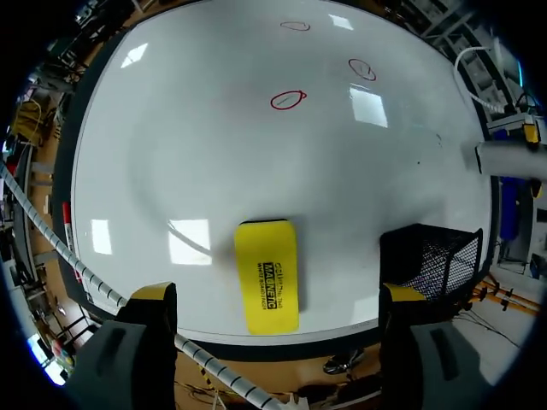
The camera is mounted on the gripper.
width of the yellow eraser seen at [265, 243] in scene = 4.7 centimeters
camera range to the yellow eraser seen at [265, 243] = 14.0 centimeters
